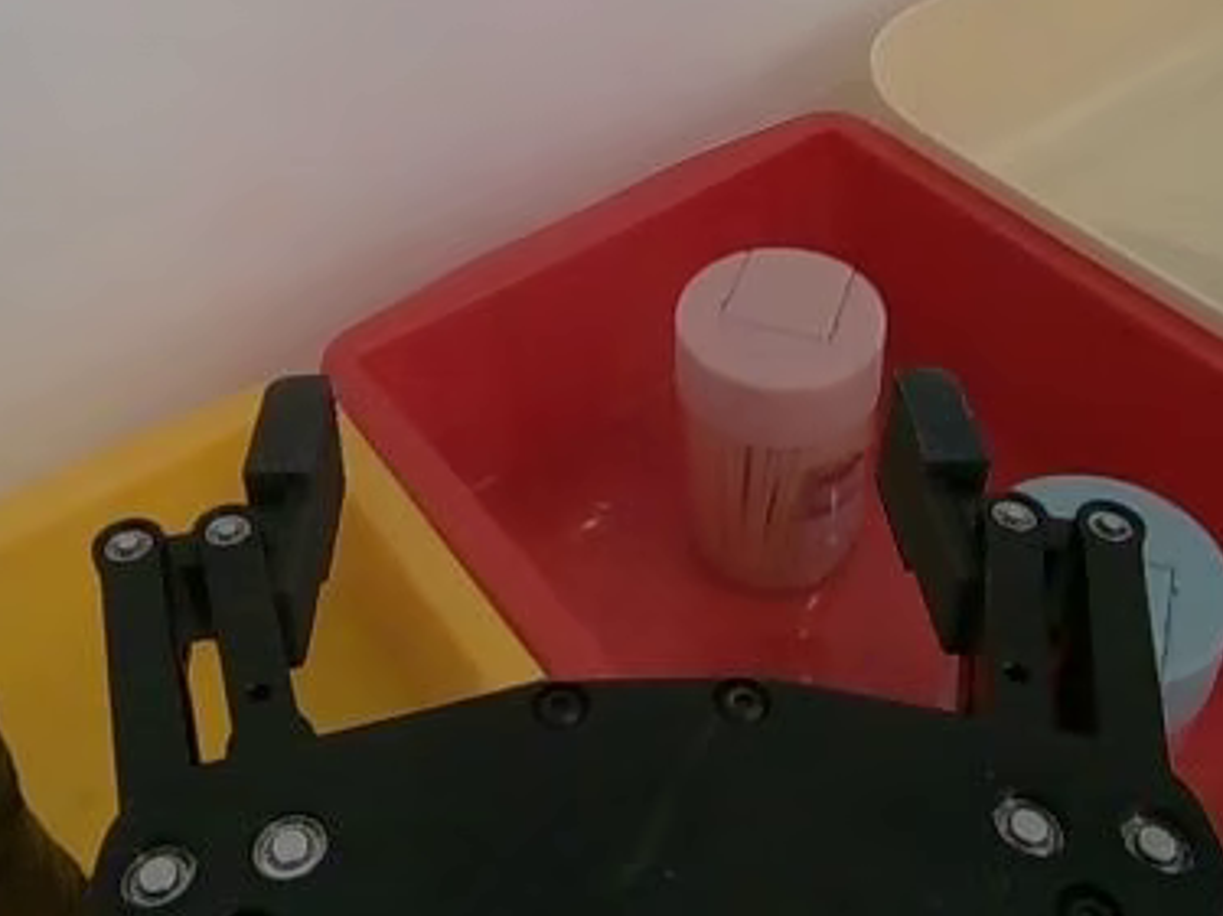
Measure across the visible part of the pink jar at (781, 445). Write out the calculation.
Actual size: about 9.0 cm
Edge pixels: (781, 249), (781, 588)
Size in the image = 588 - 249 = 339 px
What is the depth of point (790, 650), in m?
0.331
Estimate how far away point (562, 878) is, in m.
0.097
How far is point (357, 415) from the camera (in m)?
0.310
